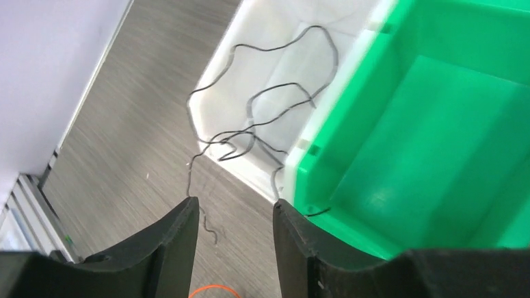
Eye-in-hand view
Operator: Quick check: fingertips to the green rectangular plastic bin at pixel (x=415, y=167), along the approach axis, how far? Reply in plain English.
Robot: About 6.7 cm along the axis.
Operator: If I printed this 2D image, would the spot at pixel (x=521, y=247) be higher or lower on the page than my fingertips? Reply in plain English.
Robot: The spot at pixel (x=521, y=247) is lower in the 2D image.
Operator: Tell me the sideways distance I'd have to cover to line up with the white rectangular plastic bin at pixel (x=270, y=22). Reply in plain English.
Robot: Estimate: 3.2 cm right.
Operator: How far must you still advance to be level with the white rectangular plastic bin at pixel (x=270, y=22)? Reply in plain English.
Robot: 19.8 cm.
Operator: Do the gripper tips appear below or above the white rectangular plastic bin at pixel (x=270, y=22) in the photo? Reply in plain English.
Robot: In the photo, the gripper tips are below the white rectangular plastic bin at pixel (x=270, y=22).
